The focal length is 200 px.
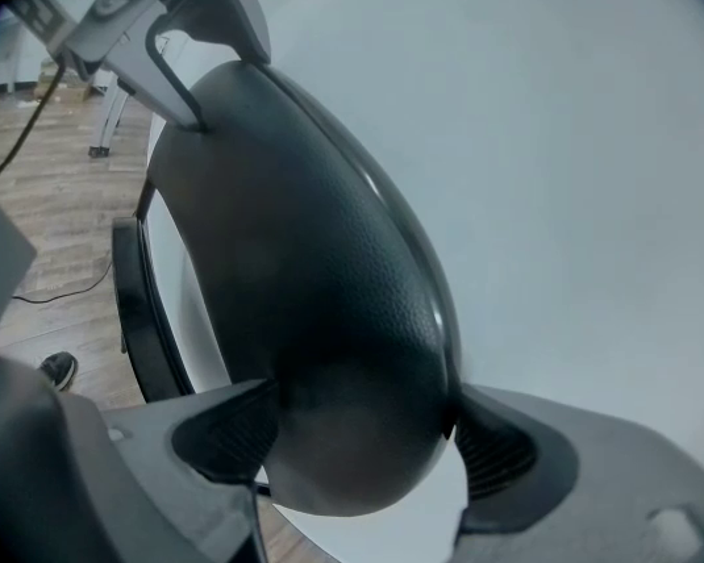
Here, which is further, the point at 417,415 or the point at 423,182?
the point at 423,182

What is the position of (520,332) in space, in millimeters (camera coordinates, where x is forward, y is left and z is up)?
(84, -90, -27)

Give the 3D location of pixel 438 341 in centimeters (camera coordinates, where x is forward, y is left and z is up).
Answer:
(7.2, -3.4, -2.4)

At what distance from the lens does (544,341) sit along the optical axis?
3.12 inches

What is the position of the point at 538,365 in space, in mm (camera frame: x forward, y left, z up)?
(80, -105, -47)

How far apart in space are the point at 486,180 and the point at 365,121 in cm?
8.0

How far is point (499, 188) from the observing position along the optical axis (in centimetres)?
8.4

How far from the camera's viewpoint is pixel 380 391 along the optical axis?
0.09 meters

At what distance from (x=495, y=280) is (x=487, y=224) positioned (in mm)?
30

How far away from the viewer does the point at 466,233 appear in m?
0.09

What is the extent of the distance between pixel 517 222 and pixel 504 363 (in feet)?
0.25

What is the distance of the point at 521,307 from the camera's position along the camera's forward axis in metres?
0.08

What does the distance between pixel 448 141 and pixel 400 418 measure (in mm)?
146

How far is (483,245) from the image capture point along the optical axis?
0.292 feet

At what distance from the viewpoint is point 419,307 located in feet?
0.24

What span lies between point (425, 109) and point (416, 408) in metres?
0.16

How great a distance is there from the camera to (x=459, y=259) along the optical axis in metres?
0.09

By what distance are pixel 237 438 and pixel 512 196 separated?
6.74 inches

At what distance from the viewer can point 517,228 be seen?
82 mm

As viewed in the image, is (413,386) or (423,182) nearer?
(413,386)
